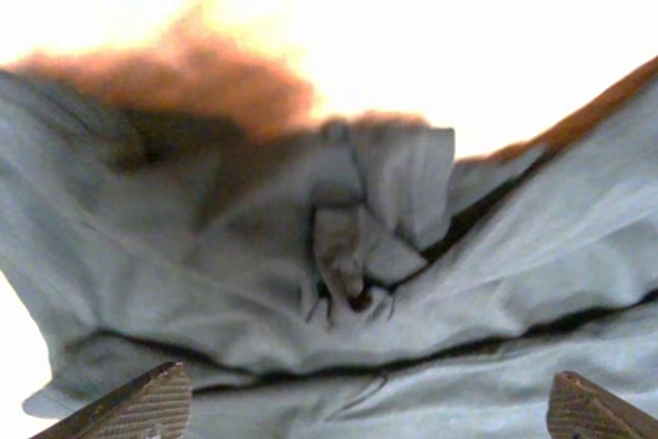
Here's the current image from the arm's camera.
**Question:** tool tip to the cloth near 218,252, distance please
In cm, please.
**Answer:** About 14.5 centimetres.

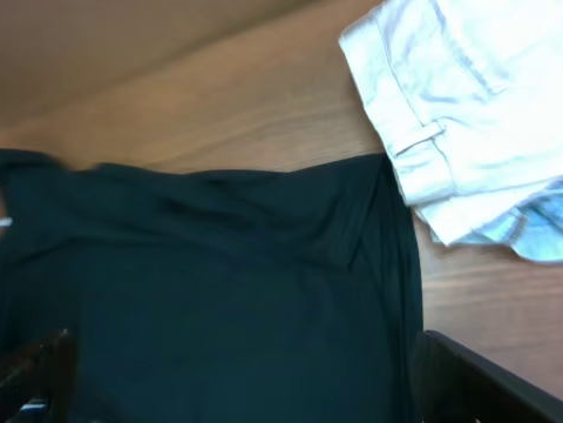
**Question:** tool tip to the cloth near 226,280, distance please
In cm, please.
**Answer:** About 35.9 centimetres.

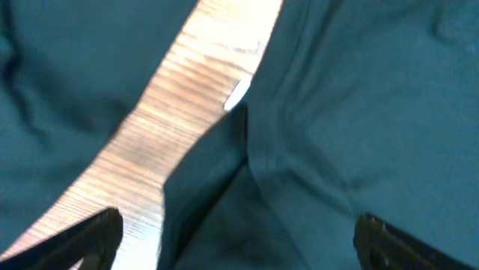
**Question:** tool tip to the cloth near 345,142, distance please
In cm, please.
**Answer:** About 12.4 centimetres.

